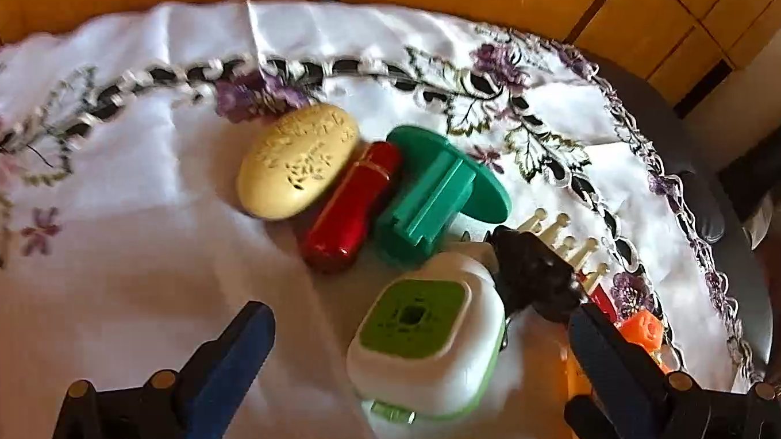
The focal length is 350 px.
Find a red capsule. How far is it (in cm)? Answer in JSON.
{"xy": [351, 213], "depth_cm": 15.0}
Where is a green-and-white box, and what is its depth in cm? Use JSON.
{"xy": [423, 339], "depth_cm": 10.8}
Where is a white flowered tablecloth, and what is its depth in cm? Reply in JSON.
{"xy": [135, 258], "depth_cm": 11.3}
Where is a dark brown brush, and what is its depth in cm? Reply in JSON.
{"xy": [532, 269], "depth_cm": 14.3}
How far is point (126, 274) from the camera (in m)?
0.108
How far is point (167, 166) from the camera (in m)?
0.140
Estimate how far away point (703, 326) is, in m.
0.238
